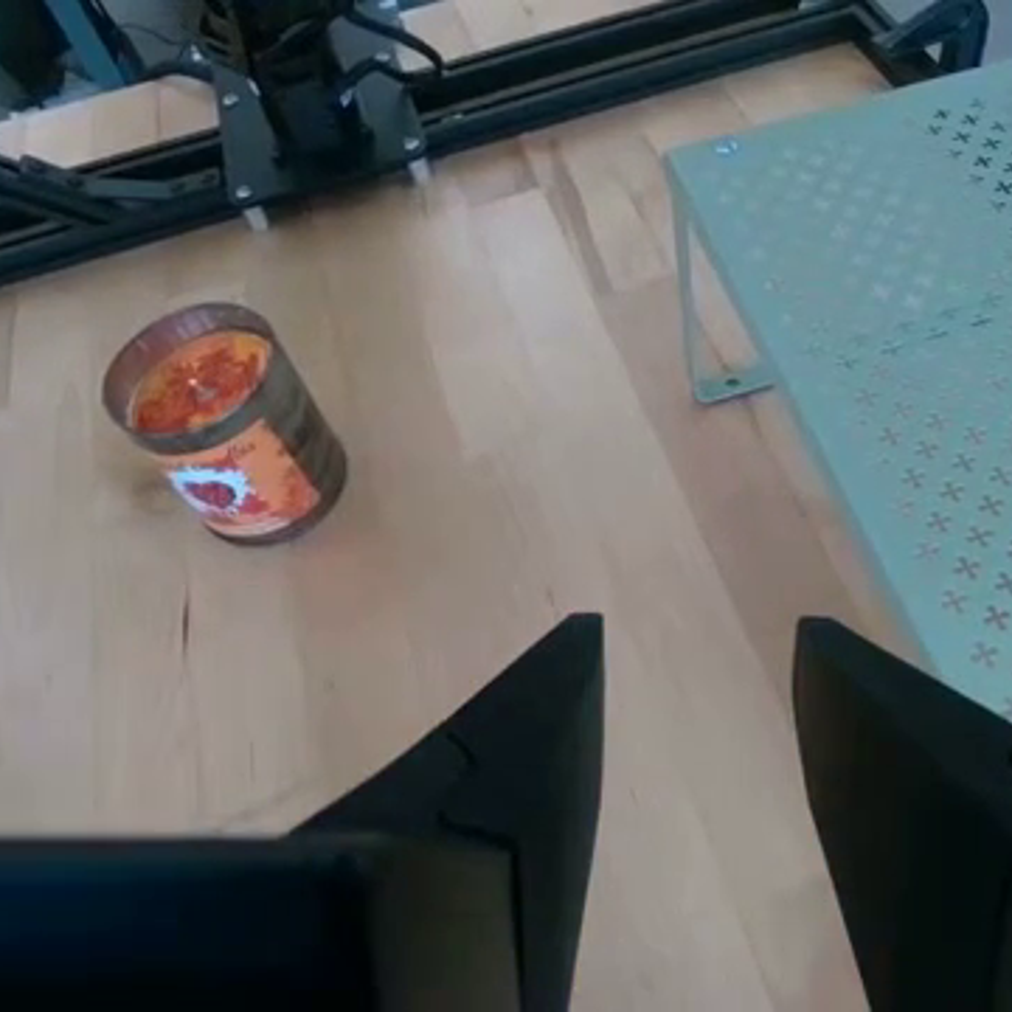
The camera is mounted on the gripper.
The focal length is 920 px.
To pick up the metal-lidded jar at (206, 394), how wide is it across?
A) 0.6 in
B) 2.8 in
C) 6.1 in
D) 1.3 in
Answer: B)
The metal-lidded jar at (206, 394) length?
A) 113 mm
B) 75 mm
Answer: A)
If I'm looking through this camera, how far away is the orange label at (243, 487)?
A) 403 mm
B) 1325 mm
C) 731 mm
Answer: A)
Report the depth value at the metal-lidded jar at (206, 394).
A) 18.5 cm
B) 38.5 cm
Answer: B)
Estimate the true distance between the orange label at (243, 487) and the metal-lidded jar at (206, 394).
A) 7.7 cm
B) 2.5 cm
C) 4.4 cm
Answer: C)
